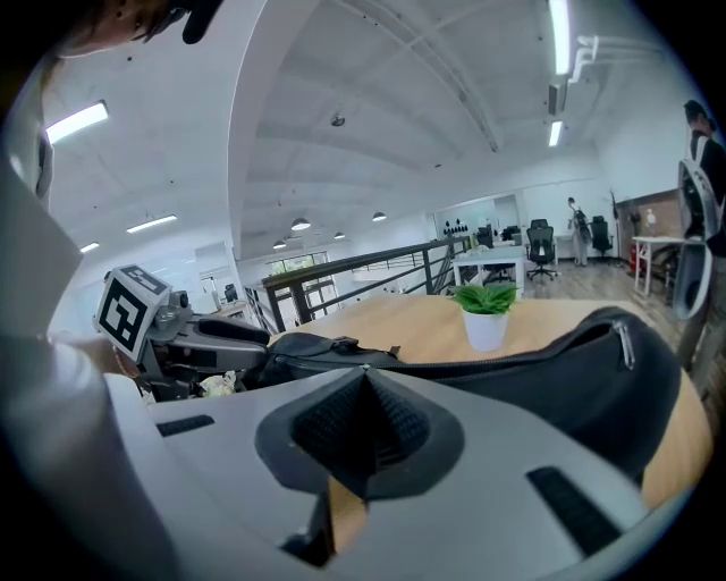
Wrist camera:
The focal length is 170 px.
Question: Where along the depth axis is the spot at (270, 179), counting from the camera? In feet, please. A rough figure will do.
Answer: 12

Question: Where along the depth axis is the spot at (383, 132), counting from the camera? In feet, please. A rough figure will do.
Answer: 10

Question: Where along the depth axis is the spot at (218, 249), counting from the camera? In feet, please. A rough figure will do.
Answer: 14

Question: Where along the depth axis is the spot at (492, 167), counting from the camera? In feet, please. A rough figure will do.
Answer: 12

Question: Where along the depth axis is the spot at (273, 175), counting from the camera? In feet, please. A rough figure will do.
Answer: 12

